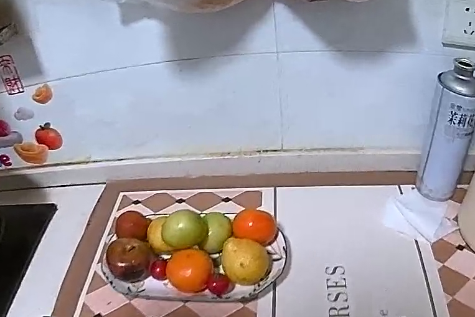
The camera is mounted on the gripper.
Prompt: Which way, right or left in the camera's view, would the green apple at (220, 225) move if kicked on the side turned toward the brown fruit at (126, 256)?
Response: Right.

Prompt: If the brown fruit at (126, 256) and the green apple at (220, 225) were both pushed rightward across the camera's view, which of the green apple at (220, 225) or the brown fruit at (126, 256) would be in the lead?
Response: The green apple.

